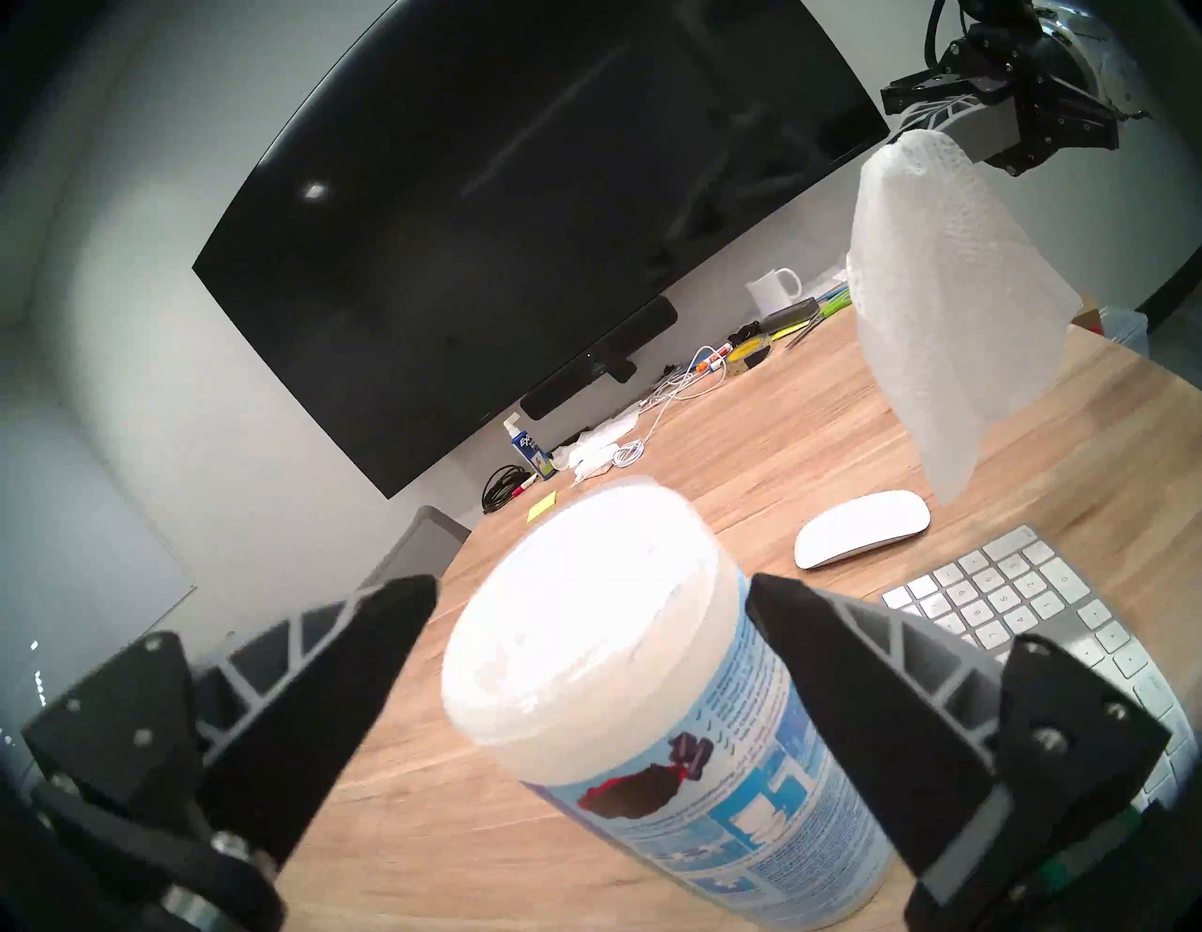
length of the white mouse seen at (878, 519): 11.0 cm
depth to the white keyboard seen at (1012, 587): 23.7 cm
